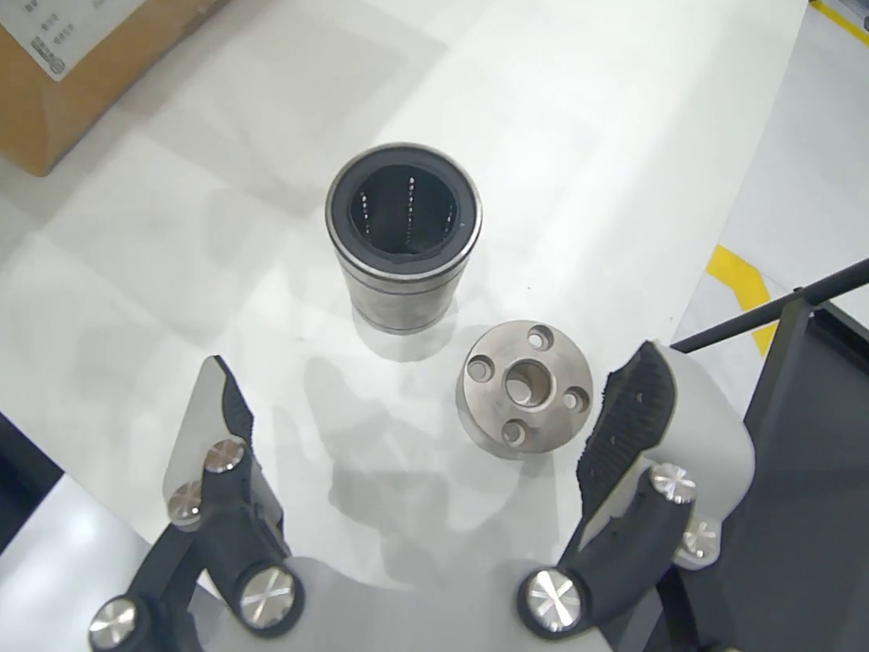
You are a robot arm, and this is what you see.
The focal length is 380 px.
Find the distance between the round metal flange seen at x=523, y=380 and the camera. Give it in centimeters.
Looks like 17.9 centimeters.
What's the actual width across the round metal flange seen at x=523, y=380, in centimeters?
Something like 5.9 centimeters.
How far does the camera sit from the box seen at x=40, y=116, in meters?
Roughly 0.176 meters from the viewpoint.
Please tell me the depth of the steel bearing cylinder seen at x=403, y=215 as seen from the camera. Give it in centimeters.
Maybe 15.3 centimeters.
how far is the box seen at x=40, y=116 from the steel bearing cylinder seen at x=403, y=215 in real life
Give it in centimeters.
I'd say 19.5 centimeters.
